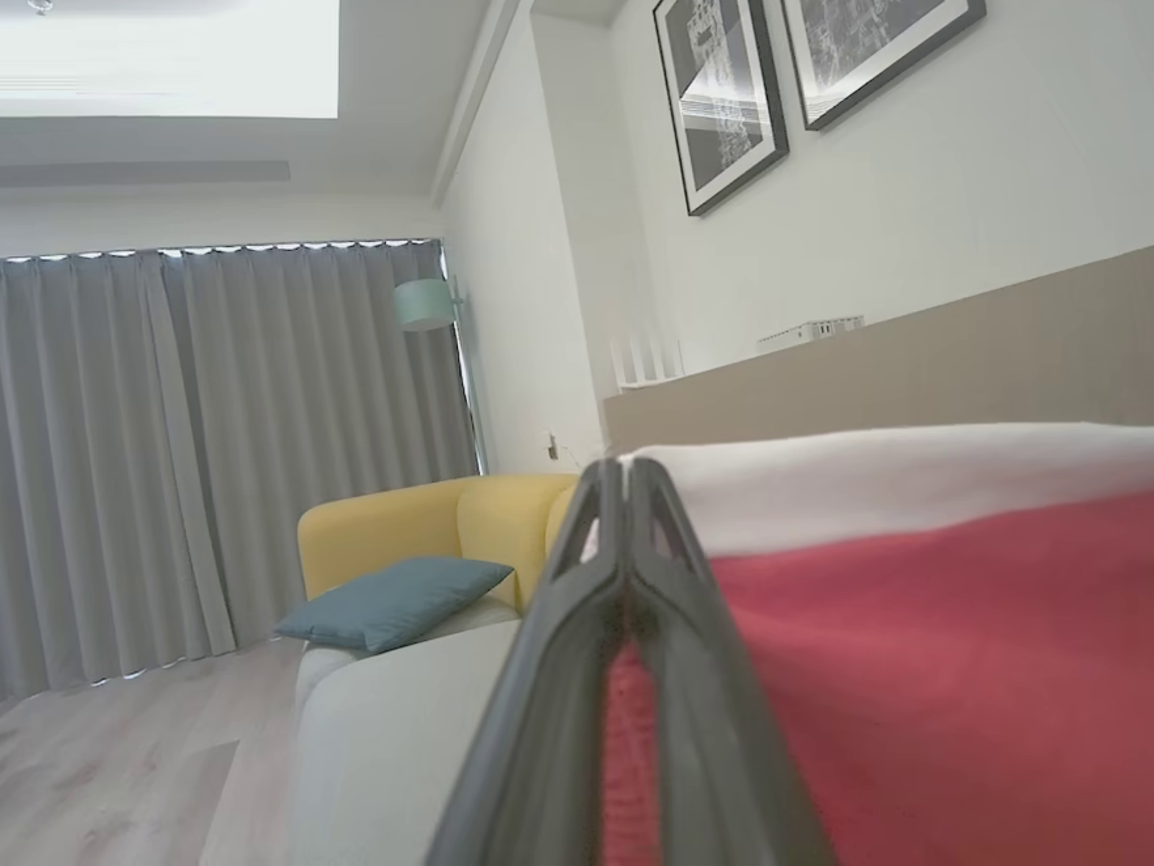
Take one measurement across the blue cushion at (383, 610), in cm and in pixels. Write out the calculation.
Physical size ~ 53.2 cm
Opposite edges: (307, 641), (501, 564)
Apparent size = sqrt((501 - 307)**2 + (641 - 564)**2) = 209 px
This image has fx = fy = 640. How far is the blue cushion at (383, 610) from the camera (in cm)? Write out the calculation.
Distance from the camera = focal length * physical size / apparent size = 640 * 53.2 / 209 = 162.9 cm
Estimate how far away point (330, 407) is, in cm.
350.0
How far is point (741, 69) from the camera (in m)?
1.53
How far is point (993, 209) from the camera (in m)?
1.05
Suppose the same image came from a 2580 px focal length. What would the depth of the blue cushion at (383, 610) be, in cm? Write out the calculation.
Distance from the camera = focal length * physical size / apparent size = 2580 * 53.2 / 209 = 656.7 cm
